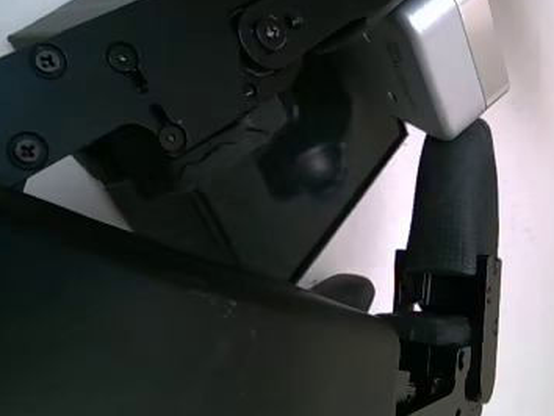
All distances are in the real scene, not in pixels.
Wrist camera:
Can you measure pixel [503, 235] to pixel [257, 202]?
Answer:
~29.2 cm.
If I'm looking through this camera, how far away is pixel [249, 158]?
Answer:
~15.7 cm.
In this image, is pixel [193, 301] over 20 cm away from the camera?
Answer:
Nope.
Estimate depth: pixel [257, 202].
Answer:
~16.1 cm.
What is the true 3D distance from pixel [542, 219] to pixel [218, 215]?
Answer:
~38.4 cm.
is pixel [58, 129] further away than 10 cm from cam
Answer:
Nope.
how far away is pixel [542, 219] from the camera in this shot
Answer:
~46.6 cm.
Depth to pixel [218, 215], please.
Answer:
~15.4 cm.
